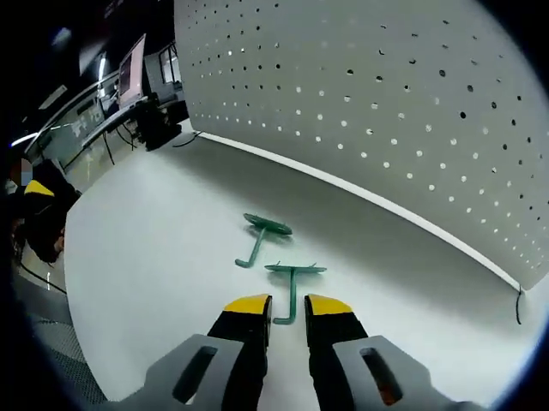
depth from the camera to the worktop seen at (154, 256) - 14.3 centimeters
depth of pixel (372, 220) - 17.0 centimeters
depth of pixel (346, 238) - 15.7 centimeters
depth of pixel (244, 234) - 16.3 centimeters
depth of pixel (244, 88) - 18.9 centimeters
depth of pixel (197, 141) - 30.9 centimeters
